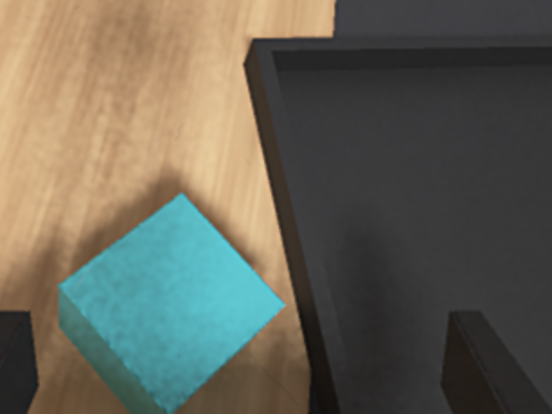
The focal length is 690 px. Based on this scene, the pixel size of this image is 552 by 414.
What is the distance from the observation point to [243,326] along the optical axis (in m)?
0.18

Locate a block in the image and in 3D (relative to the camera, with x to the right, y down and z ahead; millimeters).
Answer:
(164, 310), at (-29, 26, 176)

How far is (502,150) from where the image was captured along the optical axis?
0.28m

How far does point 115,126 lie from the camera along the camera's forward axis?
242 mm

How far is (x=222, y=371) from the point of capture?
8.53 inches

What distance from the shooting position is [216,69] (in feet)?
0.87

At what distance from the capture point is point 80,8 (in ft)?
0.85

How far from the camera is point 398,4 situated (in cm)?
30.4

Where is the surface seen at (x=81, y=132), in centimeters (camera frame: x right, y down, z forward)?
(-6.9, -2.6, 23.7)

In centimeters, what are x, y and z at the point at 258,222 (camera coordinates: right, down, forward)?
(-0.7, 0.5, 24.2)

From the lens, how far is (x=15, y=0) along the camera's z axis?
252 mm
